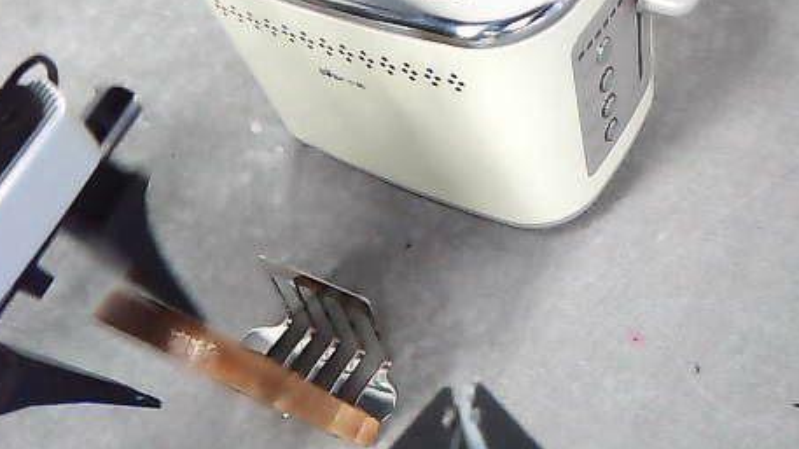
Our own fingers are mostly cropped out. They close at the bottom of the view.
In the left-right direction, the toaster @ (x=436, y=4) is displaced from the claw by 0.012 meters to the left.
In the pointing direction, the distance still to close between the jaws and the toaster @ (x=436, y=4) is 0.264 meters.
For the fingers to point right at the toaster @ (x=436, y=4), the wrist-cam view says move up.
